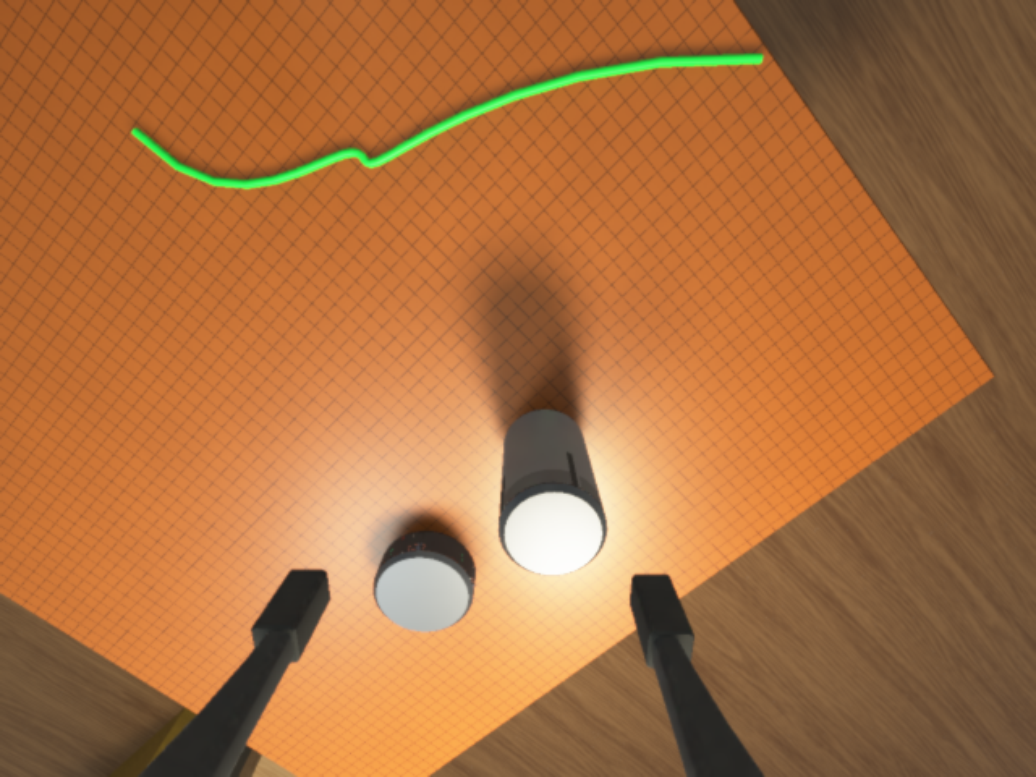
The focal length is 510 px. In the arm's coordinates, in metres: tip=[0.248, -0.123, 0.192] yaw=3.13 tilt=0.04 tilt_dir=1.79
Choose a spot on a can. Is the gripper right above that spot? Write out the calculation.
Can: at (549, 496)
Going straight down, the gripper lands at: (505, 332)
Offset right in the image ≈ 0.029 m
Offset up in the image ≈ -0.068 m
Image right, in the arm's axes = (cos(yaw), sin(yaw)) = (cos(3.13), sin(3.13)) = (-1.000, 0.012)
Image up, in the arm's axes = (-sin(yaw), cos(yaw)) = (-0.012, -1.000)
Move = offset right · image right + offset up · image up = 0.029 · (-1.000, 0.012) + (-0.068) · (-0.012, -1.000) = (-0.028, 0.068) m
Target = tip + move = (0.248, -0.123) + (-0.028, 0.068) = (0.220, -0.055) m
Length of the move = √((-0.028)² + 0.068²) = 0.074 m
Lined up (within 0.02 m)? 0.074 ≥ 0.02, so no
